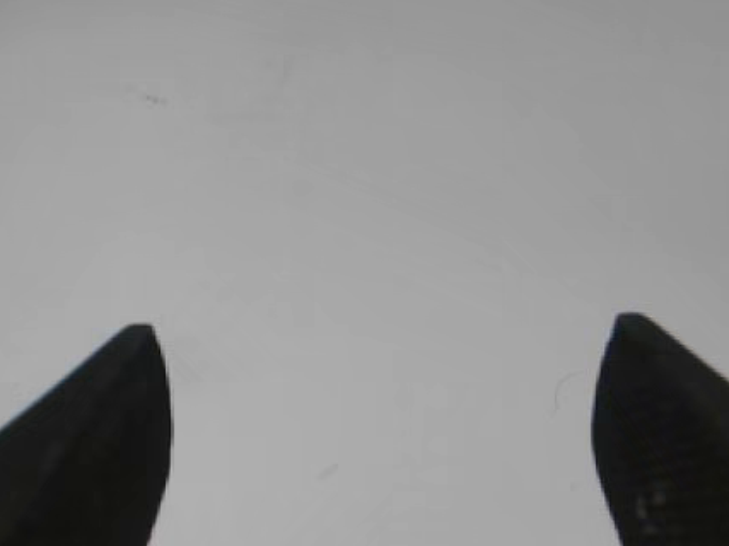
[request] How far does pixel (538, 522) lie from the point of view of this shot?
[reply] Approximately 31.7 cm
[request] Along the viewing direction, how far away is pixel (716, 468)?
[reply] Approximately 8.7 cm
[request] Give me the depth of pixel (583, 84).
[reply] Approximately 45.0 cm
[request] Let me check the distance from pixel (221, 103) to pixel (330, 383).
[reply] Approximately 17.4 cm
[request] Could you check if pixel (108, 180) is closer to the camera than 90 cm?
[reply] Yes
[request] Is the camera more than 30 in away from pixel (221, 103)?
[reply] No
